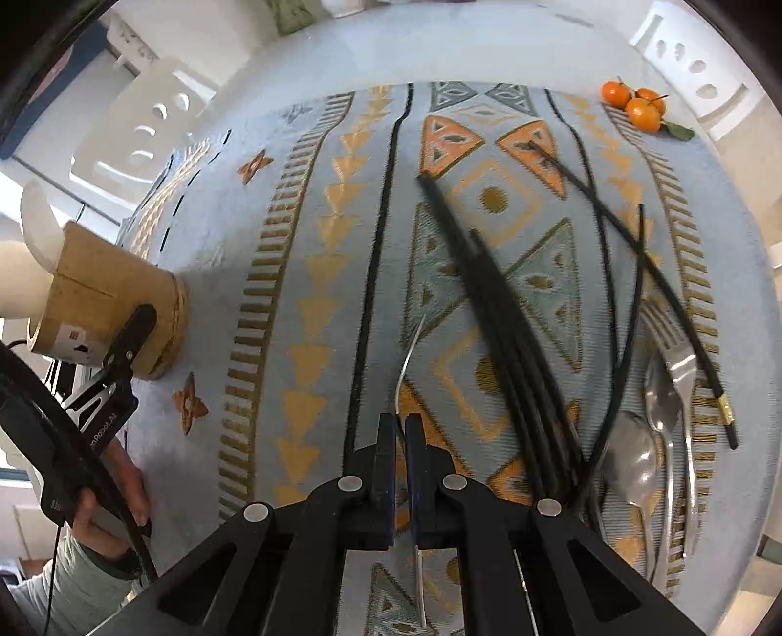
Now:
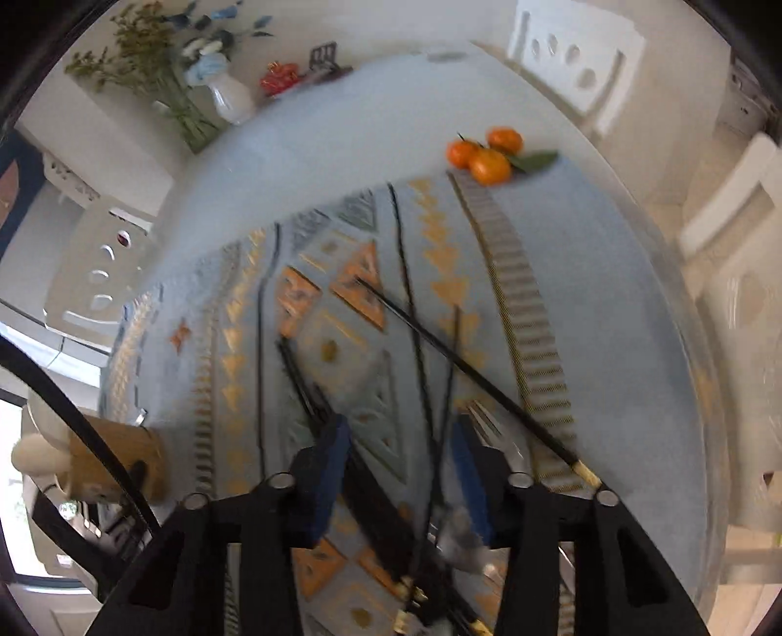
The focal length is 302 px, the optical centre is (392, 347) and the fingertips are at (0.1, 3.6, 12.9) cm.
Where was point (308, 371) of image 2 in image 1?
[463, 215]
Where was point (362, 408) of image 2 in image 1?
[534, 270]
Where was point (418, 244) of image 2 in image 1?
[590, 140]
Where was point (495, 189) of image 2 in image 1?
[644, 134]
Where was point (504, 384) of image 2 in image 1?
[677, 296]
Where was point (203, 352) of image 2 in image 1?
[289, 178]
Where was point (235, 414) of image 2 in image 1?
[331, 249]
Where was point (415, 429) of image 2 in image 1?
[596, 313]
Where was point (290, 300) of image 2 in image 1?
[442, 140]
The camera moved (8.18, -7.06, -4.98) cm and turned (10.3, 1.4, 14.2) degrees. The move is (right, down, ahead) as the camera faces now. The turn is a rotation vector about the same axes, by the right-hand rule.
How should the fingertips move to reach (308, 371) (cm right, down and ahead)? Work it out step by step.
In image 1: (463, 215)
Lens distortion: small
With the camera's turn undone = (463, 215) rotated by (-10.3, -1.4, -14.2) degrees = (425, 264)
Disparity in x = 425 - 308 = 117 px
Pixels from centre = 425 - 392 = 33 px
Depth = (focal length * move right - pixels from centre * move ahead) / disparity = (302 * 8.18 - 33 * (-4.98)) / 117 = (2470.36 - (-164.34)) / 117 = 2634.7 / 117 = 22.5 cm
Right of the camera ~ -6.4 cm
Down from the camera ~ 1.9 cm
Offset = (right, down, depth) - fingertips = (-6.4, 1.9, 22.5) - (0.1, 3.6, 12.9) = (-6.5, -1.7, 9.6) cm
Between the fingers? no
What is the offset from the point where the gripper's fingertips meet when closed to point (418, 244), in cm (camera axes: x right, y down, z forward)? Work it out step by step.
In image 1: (590, 140)
Lens distortion: too large to triangulate
Depth by eye ~ 22.0 cm
Right of the camera ~ 2.0 cm
Down from the camera ~ -7.8 cm
Offset = (right, down, depth) - fingertips = (2.0, -7.8, 22.0) - (0.1, 3.6, 12.9) = (1.9, -11.4, 9.1) cm
Between the fingers? no
